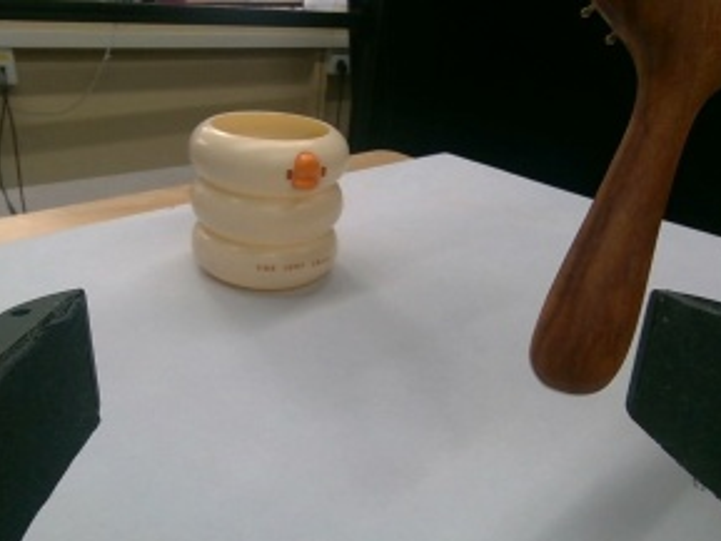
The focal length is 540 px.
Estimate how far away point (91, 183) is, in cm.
160.3
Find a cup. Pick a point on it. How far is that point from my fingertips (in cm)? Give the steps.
Where the fingertips would meet: at (352, 309), depth: about 11.2 cm
Cup: at (270, 155), depth: about 31.7 cm
Ahead = object depth - fingertip depth = 31.7 - 11.2 = 20.5 cm
Right of the fingertips: about -3.0 cm
Down from the fingertips: about -8.6 cm
Straight-line distance = sqrt(ahead^2 + right^2 + down^2) = sqrt(20.5^2 + (-3.0)^2 + (-8.6)^2) = 22.4 cm
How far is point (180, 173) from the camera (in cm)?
175.0
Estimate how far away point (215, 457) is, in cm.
24.0
